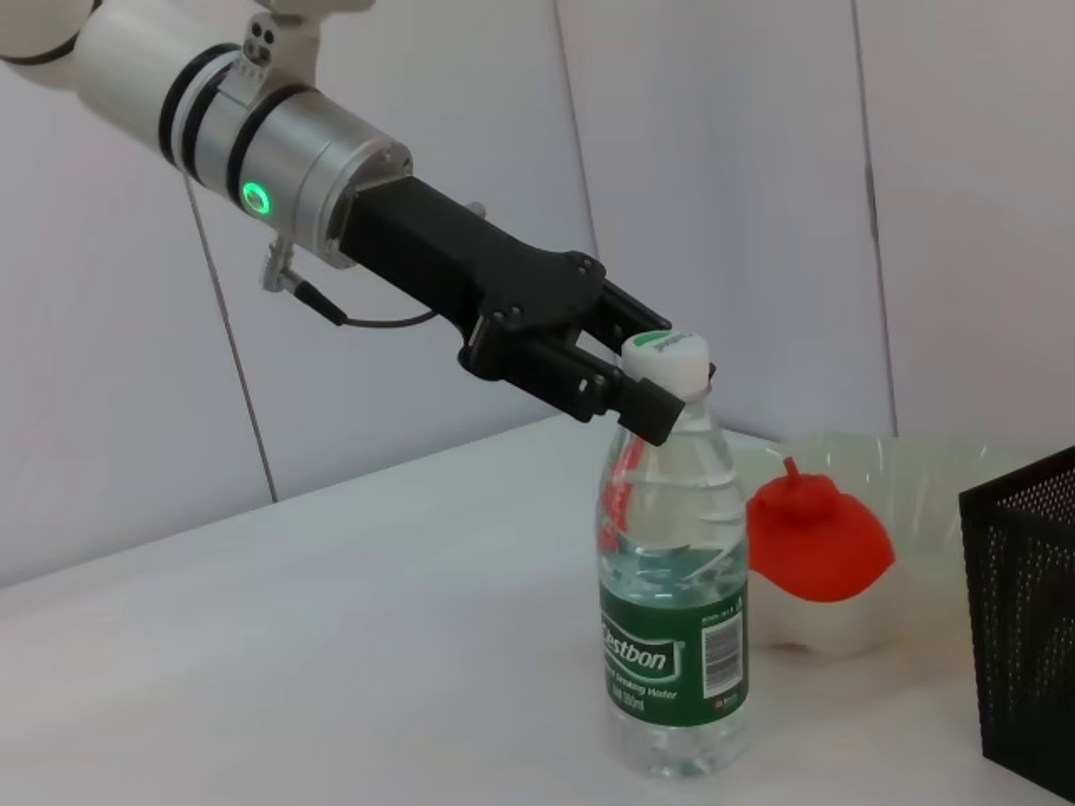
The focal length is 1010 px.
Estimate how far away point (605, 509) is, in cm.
39.2
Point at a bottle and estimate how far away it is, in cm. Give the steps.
Pixel: (674, 504)
Edge pixels: (598, 555), (746, 553)
Size in the image = sqrt((746 - 598)^2 + (555 - 553)^2) = 148 px
Physical size: about 5.8 cm
Distance from the camera = focal length * physical size / size in the image = 1010 * 5.8 / 148 = 39.6 cm
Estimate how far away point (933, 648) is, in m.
0.481
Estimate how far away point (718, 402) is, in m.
0.894
